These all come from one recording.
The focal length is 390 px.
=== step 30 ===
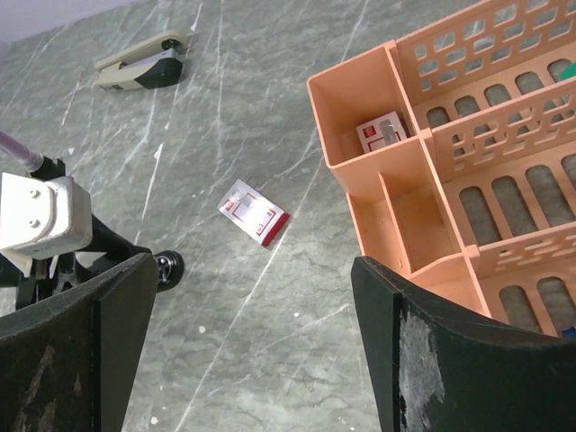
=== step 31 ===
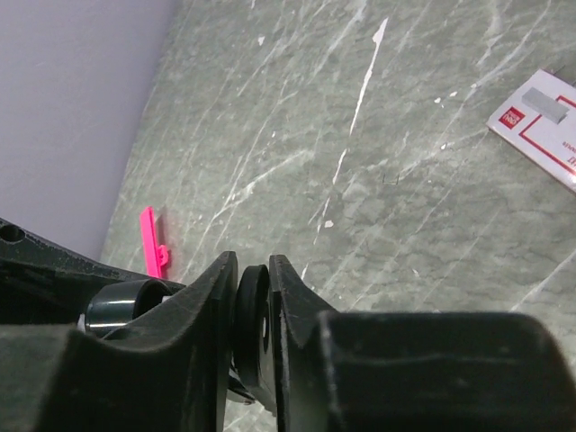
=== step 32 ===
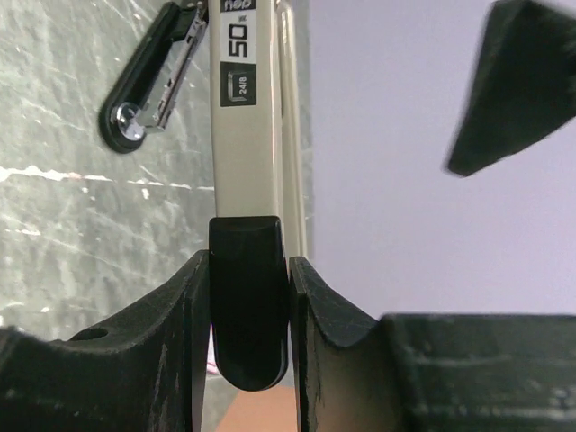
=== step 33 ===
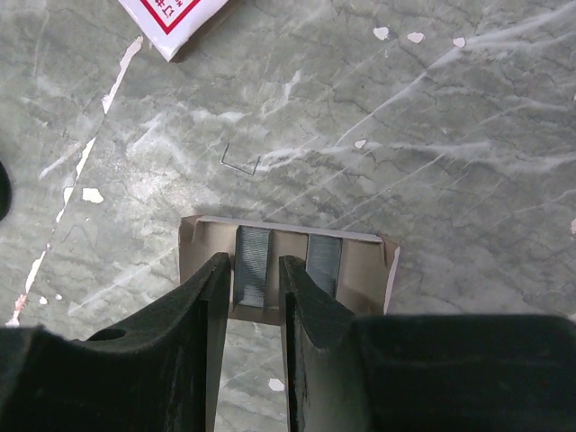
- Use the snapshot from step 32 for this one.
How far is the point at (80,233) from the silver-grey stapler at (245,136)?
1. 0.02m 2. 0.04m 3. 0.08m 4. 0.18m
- 4
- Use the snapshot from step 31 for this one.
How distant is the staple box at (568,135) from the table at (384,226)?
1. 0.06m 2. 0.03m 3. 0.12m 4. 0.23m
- 3
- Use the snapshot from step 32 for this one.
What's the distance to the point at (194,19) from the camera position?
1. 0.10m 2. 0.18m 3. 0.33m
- 3
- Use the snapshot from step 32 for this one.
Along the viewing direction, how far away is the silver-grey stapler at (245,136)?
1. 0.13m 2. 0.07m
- 1
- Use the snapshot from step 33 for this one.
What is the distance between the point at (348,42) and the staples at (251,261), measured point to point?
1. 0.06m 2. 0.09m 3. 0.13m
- 2
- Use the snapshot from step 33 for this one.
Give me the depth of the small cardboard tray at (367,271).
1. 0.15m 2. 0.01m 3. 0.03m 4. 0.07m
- 1
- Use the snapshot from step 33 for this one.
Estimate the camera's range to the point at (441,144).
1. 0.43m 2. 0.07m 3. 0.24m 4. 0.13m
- 4
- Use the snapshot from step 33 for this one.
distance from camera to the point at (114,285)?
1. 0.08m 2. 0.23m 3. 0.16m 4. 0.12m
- 3
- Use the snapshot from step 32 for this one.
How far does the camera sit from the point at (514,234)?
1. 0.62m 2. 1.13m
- 1
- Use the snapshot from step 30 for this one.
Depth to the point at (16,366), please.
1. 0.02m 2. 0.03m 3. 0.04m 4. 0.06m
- 4
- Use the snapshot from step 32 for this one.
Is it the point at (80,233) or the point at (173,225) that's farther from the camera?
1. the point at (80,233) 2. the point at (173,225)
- 2
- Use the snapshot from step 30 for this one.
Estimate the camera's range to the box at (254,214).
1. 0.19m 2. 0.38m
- 2
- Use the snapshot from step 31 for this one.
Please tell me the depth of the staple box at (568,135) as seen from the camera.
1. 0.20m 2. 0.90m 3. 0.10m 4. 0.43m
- 1
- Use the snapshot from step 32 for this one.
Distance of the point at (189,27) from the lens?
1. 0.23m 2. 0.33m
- 2
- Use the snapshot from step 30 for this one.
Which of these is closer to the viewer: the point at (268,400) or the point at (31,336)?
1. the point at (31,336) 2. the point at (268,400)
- 1
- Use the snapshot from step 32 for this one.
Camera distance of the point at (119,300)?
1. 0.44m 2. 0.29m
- 2
